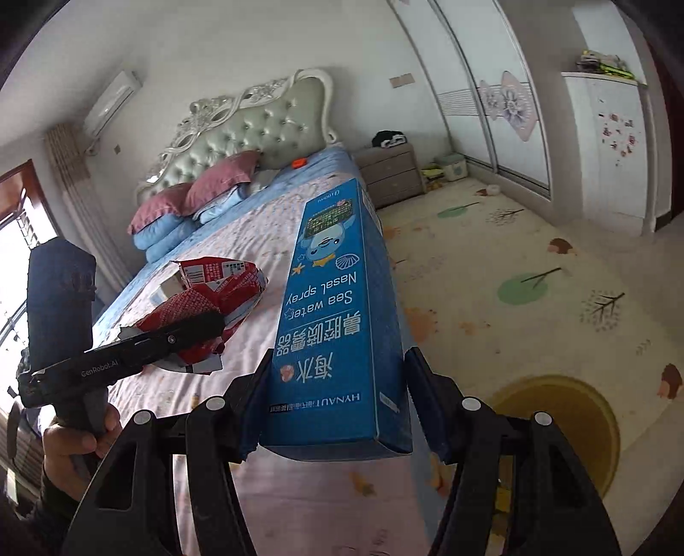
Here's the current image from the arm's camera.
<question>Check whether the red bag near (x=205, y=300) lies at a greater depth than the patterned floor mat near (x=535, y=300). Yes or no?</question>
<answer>no</answer>
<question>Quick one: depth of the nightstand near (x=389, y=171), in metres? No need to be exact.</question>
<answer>1.68 metres</answer>
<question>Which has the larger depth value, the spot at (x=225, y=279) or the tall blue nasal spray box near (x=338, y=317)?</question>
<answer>the spot at (x=225, y=279)</answer>
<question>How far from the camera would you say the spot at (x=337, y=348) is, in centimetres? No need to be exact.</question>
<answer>9 centimetres</answer>
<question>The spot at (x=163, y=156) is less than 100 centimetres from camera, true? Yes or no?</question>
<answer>no</answer>
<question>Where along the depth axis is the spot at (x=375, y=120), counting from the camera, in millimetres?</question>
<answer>1767 millimetres</answer>
